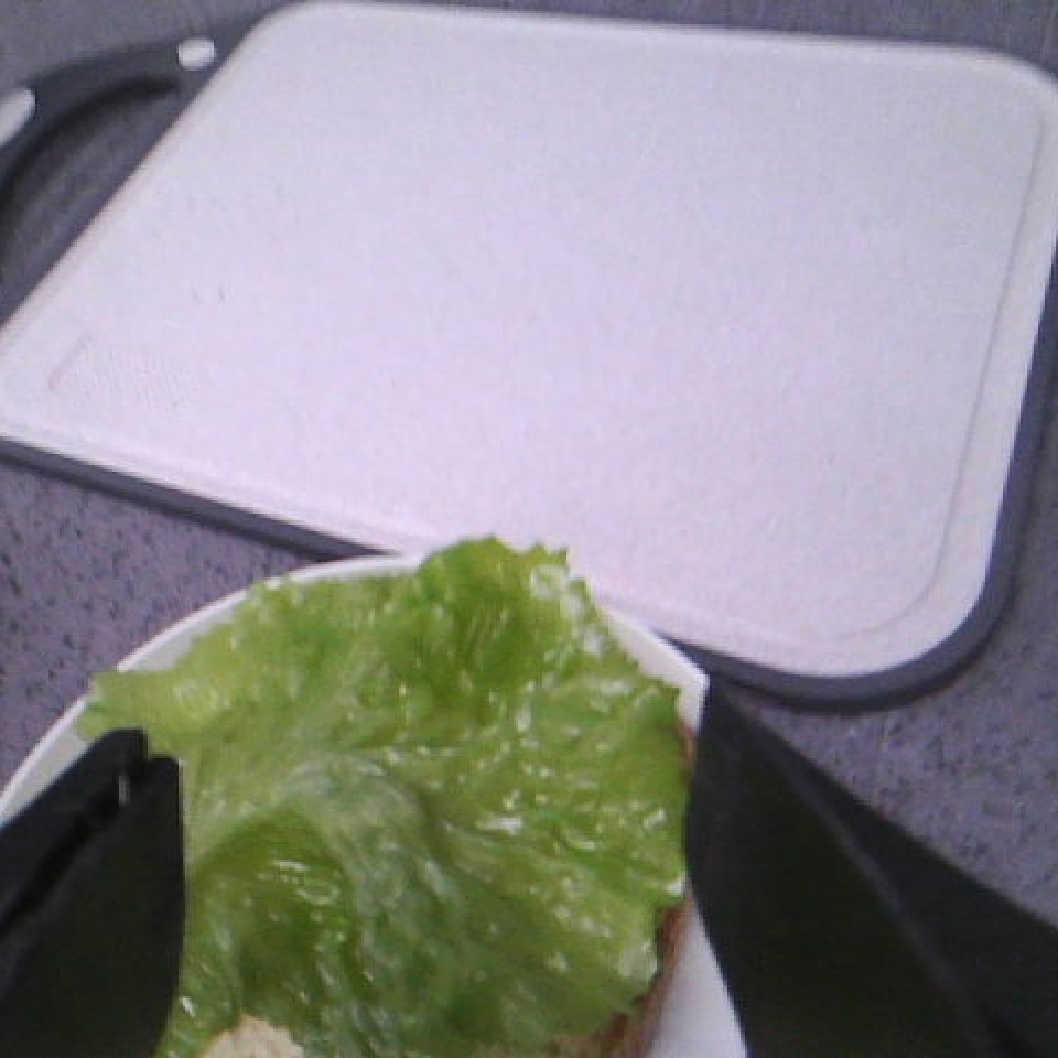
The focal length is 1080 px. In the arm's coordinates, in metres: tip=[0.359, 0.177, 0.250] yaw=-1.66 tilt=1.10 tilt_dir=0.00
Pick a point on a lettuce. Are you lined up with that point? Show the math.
Lettuce: at (413, 827)
Going straight down, the gripper lands at: (529, 1046)
Gap right in the picture: about -0.016 m
Gap up in the picture: about 0.036 m
Picture right, in the arm's axes = (cos(yaw), sin(yaw)) = (cos(-1.66), sin(-1.66)) = (-0.089, -0.996)
Picture up, in the arm's axes = (-sin(yaw), cos(yaw)) = (0.996, -0.089)
Move = gap right * picture right + gap up * picture up = -0.016 * (-0.089, -0.996) + 0.036 * (0.996, -0.089) = (0.037, 0.013) m
New position = tip + move = (0.359, 0.177) + (0.037, 0.013) = (0.396, 0.190) m
Distance to move = sqrt(0.037^2 + 0.013^2) = 0.039 m
Lined up (within 0.02 m)? 0.039 >= 0.02, so no
